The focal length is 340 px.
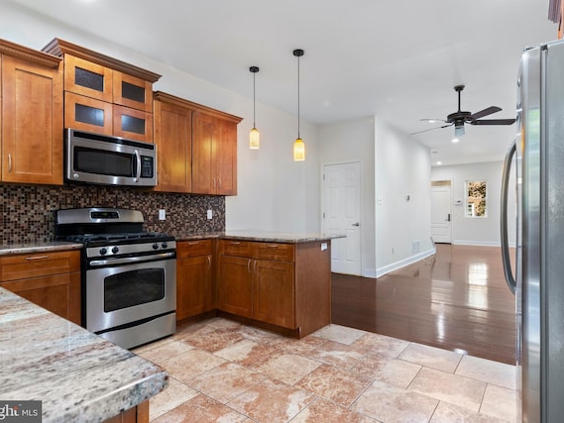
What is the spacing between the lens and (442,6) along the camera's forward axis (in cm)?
270

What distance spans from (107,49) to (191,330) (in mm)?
2849

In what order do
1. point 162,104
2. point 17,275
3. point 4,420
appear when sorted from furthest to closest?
point 162,104 > point 17,275 > point 4,420

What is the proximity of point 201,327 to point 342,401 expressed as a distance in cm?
175

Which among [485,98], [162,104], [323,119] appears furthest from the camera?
[323,119]

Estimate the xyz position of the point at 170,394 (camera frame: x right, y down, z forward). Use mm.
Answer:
(-692, 1146, 2124)

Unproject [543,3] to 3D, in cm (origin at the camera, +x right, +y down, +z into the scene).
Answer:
(207, -165, 262)

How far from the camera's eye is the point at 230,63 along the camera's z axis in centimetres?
376

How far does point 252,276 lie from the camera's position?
3.28 meters

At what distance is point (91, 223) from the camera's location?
2979 millimetres

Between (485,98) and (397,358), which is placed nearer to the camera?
(397,358)

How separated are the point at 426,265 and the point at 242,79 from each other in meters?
4.99

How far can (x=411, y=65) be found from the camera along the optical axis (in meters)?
3.77

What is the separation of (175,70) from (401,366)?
376 cm

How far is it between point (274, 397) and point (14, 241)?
91.5 inches

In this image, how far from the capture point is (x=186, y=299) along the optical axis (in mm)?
3300

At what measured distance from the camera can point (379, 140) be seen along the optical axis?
5.82 meters

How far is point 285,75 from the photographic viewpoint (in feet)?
13.3

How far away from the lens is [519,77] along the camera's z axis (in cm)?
120

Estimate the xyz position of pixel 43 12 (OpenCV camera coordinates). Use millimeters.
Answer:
(-1981, -1654, 2851)

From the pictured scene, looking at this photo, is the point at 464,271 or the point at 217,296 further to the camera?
the point at 464,271

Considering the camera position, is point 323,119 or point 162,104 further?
point 323,119

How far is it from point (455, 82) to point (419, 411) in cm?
388
